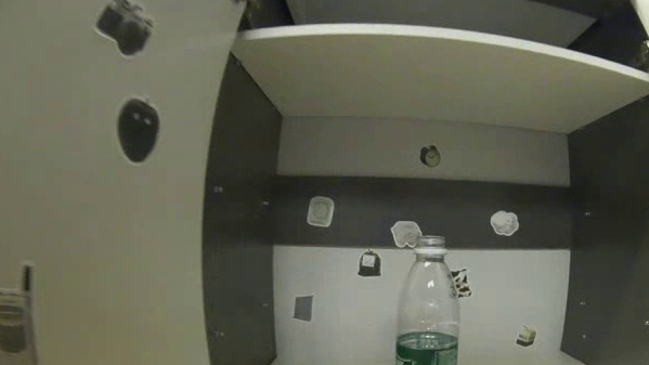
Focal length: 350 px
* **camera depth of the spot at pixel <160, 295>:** 20.0 cm
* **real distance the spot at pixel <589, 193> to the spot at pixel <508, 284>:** 21.3 cm
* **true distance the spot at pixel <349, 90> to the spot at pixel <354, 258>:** 27.2 cm
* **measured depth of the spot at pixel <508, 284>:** 46.3 cm
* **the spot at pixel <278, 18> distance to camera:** 43.9 cm
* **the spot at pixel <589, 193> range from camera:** 41.7 cm
